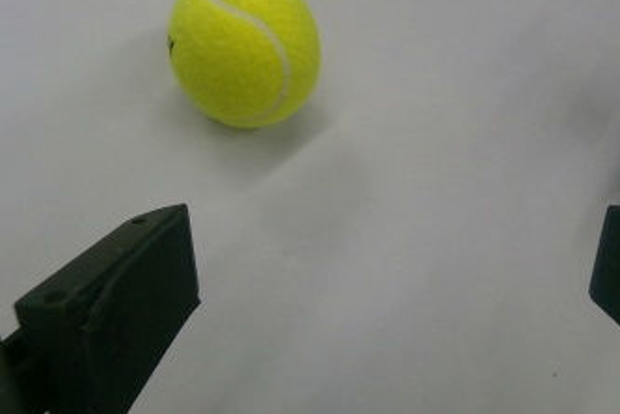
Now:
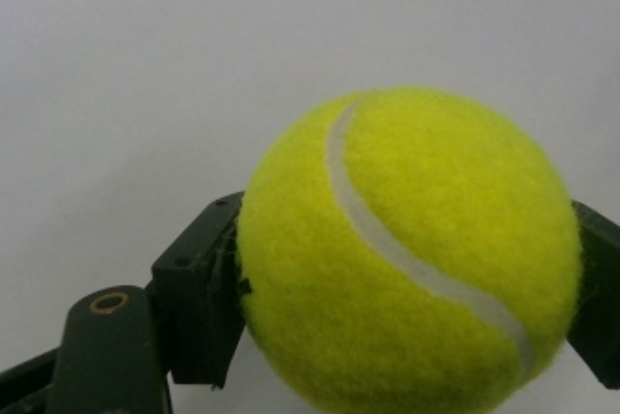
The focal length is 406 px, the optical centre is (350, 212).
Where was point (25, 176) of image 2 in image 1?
[65, 74]
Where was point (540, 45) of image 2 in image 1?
[456, 17]
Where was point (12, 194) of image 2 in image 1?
[56, 85]
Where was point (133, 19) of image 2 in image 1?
out of view
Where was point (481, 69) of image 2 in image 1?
[409, 30]
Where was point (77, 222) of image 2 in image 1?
[103, 106]
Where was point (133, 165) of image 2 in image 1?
[145, 73]
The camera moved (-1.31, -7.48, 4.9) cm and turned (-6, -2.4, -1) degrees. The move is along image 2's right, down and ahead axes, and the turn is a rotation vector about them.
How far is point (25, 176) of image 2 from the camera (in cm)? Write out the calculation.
Match in image 1: (65, 74)
Lens distortion: small
Corrected for the turn = (65, 74) rotated by (6, 2.4, 1) degrees = (81, 24)
Shift in y = 24 − 176 = -152 px
Pixels from centre = 24 − 212 = -188 px
Depth = (focal length × move down − pixels from centre × move ahead) ÷ shift = (406 × (-7.48) − (-188) × 4.9) ÷ (-152) = (-3036.88 − (-921.2)) ÷ (-152) = -2115.68 ÷ (-152) = 13.9 cm
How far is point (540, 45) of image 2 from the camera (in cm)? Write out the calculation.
Match in image 1: (456, 17)
Lens distortion: small
Corrected for the turn = (456, 17) rotated by (6, 2.4, 1) degrees = (485, -39)
Shift in y = -39 − 45 = -84 px
Pixels from centre = -39 − 212 = -251 px
Depth = (focal length × move down − pixels from centre × move ahead) ÷ shift = (406 × (-7.48) − (-251) × 4.9) ÷ (-84) = (-3036.88 − (-1229.9)) ÷ (-84) = -1806.98 ÷ (-84) = 21.5 cm
